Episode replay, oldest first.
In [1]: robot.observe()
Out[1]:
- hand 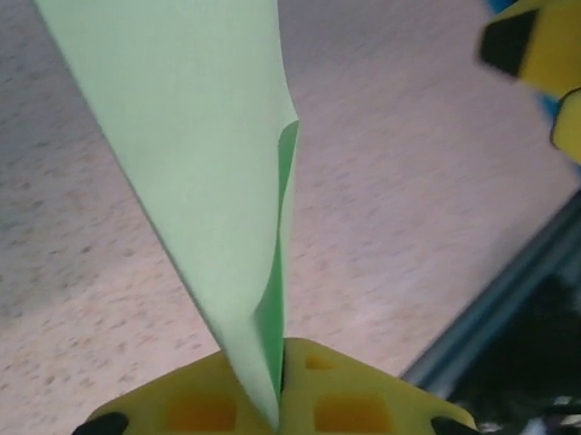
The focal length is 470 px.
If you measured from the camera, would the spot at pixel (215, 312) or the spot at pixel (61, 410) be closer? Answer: the spot at pixel (215, 312)
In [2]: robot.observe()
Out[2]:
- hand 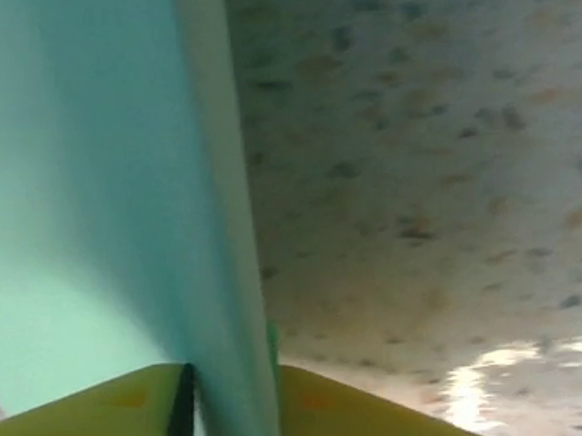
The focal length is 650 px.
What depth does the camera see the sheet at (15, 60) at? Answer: 3.2in
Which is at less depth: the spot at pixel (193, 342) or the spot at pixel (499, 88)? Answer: the spot at pixel (499, 88)
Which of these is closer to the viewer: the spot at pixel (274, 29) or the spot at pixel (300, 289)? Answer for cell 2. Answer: the spot at pixel (274, 29)
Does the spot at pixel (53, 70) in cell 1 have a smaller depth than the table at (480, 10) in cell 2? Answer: no
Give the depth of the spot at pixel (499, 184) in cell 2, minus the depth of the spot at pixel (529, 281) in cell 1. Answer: -15.9in
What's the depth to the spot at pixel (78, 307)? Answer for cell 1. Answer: 10.2in
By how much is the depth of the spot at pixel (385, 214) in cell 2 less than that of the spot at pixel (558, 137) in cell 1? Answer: 1.6in
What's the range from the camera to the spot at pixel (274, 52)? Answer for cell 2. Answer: 2.9in
